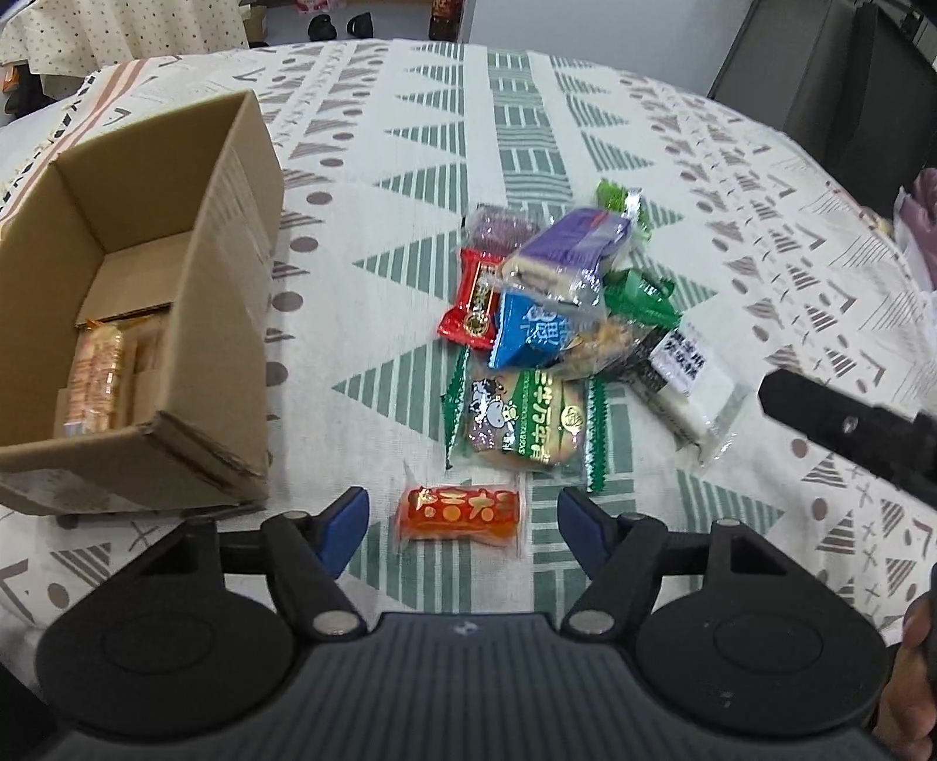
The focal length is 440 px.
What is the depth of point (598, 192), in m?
0.305
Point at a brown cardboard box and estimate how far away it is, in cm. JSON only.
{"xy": [161, 212], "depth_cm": 22.0}
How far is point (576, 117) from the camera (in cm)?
37.5
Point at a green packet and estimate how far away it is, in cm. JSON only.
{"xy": [509, 418], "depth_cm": 19.5}
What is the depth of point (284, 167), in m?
0.289
